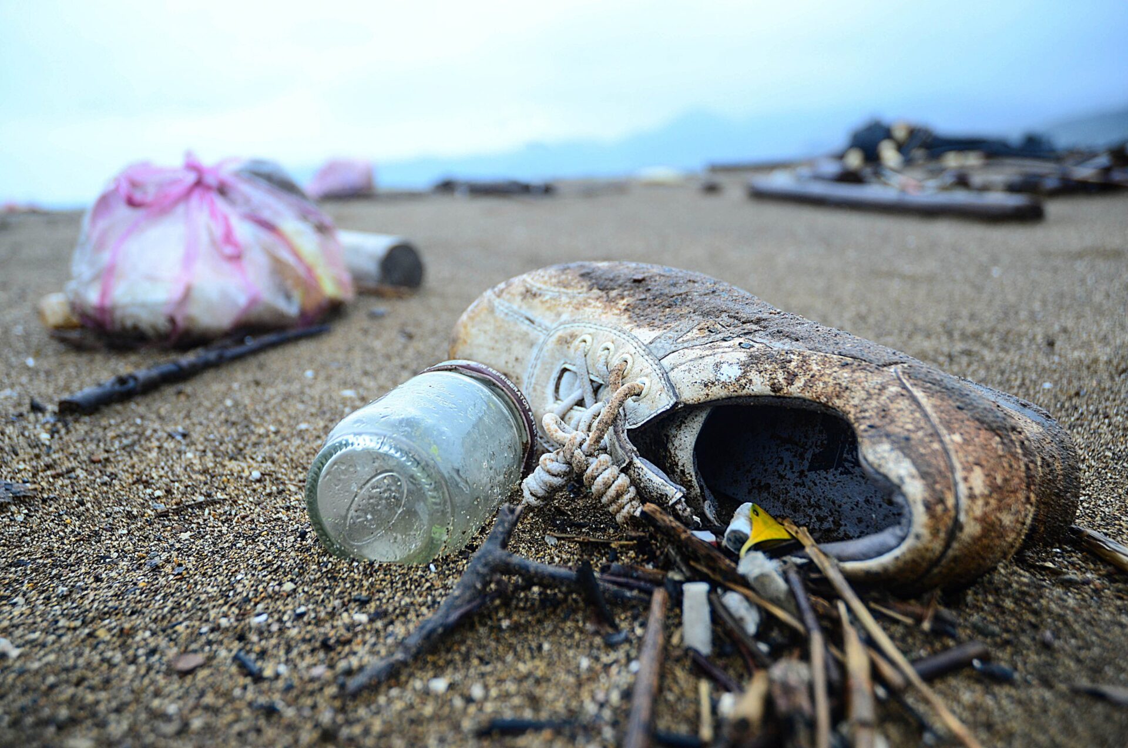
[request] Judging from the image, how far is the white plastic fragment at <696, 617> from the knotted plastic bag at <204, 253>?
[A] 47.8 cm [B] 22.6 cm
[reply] [A] 47.8 cm
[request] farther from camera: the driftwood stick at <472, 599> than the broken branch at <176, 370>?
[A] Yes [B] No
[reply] [B] No
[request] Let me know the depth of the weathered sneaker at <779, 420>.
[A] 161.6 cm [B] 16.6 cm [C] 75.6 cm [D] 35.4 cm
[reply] [D] 35.4 cm
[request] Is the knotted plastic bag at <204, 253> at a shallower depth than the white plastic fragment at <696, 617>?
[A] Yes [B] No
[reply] [B] No
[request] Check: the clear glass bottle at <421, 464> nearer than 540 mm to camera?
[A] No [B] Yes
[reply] [B] Yes
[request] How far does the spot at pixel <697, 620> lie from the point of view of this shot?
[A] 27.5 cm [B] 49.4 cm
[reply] [A] 27.5 cm
